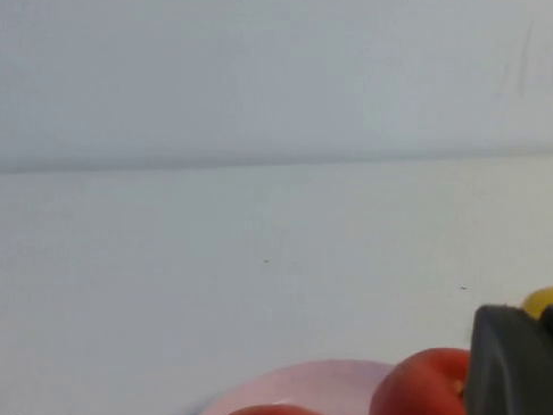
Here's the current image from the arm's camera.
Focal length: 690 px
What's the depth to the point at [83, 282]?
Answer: ~52.8 centimeters
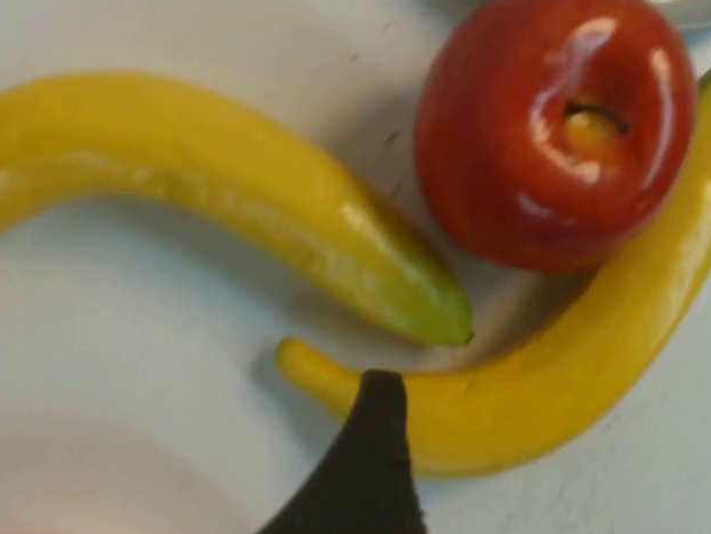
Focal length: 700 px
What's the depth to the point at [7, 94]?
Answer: ~22.0 centimeters
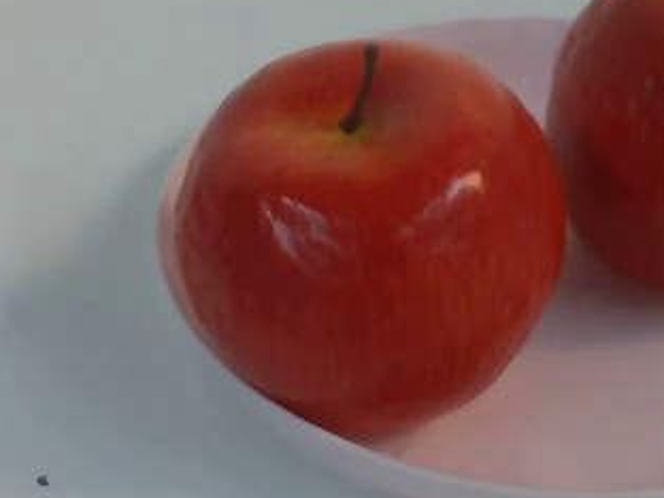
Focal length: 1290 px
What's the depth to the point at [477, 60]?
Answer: ~39.6 centimeters
